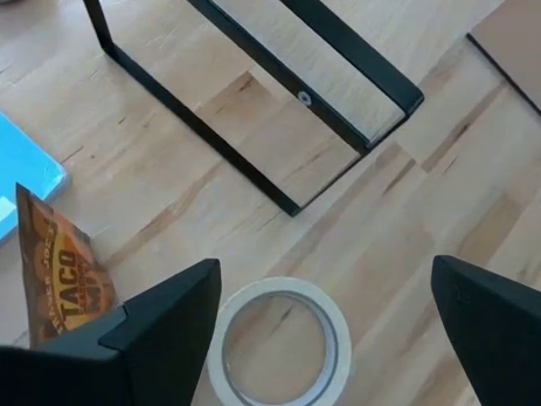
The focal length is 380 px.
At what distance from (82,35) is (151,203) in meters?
0.147

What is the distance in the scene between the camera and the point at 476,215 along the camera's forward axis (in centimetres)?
32.9

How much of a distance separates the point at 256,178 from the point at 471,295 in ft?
0.752

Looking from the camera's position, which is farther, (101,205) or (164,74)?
(164,74)

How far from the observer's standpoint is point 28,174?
10.42 inches

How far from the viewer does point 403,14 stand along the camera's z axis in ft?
0.584

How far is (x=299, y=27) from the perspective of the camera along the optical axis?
162mm

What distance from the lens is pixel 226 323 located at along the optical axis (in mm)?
264

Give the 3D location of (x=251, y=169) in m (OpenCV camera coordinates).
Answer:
(-0.015, -0.027, 0.303)

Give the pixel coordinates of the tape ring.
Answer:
(278, 346)

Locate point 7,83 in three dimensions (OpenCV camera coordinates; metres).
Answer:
(-0.194, -0.088, 0.286)

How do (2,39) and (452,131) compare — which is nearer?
(2,39)

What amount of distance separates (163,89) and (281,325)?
0.673 feet

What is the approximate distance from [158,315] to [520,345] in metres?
0.068

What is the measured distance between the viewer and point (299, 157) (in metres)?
0.313

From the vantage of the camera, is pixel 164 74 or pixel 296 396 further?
pixel 164 74

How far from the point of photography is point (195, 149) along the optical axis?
0.299 m

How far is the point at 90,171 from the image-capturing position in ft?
0.923
